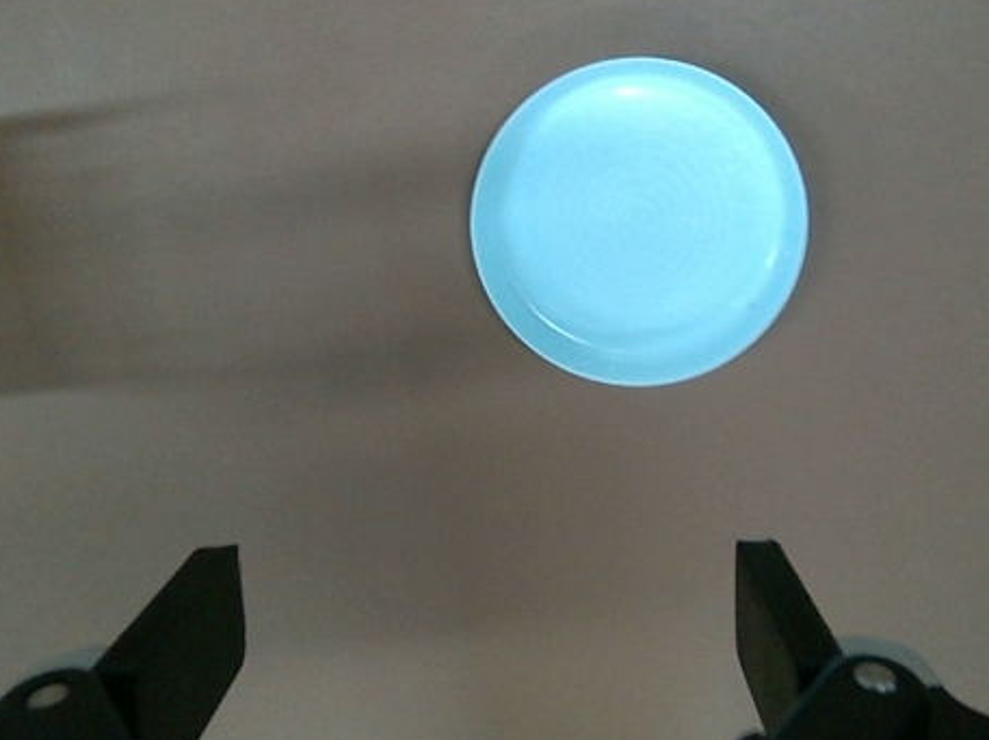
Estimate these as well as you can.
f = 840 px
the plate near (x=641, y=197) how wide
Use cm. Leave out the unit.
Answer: 18.7
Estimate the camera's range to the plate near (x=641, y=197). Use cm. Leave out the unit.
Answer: 47.7
